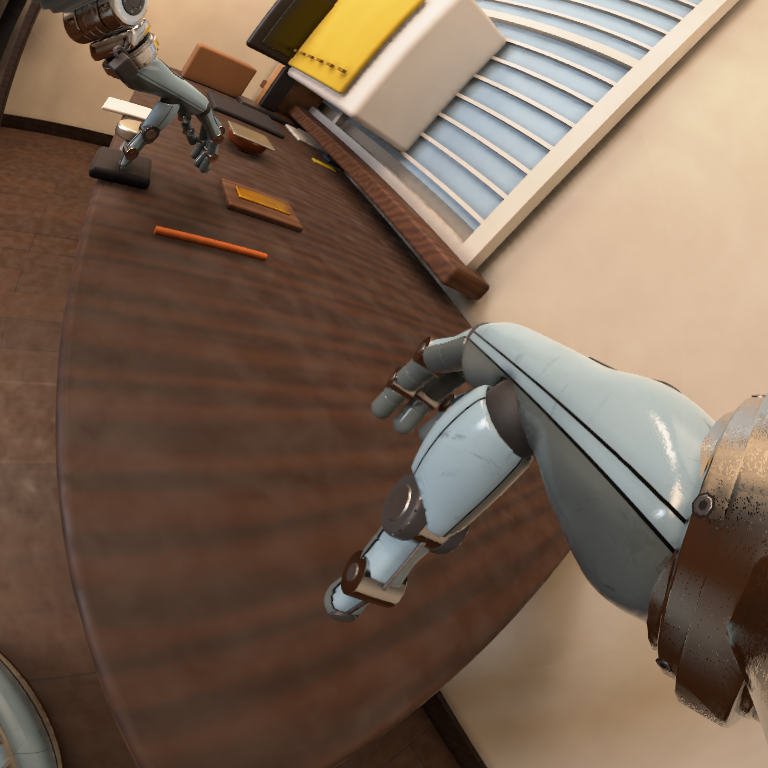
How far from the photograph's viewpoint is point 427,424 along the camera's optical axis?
0.817 feet

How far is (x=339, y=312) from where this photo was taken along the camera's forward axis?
0.493 meters

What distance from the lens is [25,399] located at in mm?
717

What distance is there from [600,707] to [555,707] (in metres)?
0.119

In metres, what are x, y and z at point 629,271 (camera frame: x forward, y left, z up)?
(0.635, -0.497, 0.228)

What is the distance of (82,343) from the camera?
217 mm

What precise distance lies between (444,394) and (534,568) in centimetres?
29.8

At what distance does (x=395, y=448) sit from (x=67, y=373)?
30.2 cm

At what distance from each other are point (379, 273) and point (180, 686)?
677 mm

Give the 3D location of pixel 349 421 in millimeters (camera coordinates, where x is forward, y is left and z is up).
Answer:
(363, 33, -36)

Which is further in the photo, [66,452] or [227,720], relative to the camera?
[66,452]

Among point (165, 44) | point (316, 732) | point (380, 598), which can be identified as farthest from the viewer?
point (165, 44)

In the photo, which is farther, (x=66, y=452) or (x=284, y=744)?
(x=66, y=452)

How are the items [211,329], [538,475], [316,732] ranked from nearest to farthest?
1. [316,732]
2. [211,329]
3. [538,475]

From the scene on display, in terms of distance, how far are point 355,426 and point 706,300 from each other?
0.690 m

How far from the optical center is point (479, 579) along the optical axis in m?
0.325

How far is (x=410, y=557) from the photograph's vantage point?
11.9cm

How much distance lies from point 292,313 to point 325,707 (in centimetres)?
38.0

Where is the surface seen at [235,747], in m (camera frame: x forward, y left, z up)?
(0.121, 0.077, -0.189)

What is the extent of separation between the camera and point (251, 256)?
43.8cm

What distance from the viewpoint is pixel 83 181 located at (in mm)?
1372

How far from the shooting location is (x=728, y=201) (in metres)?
0.472

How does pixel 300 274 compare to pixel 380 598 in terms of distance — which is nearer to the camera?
pixel 380 598
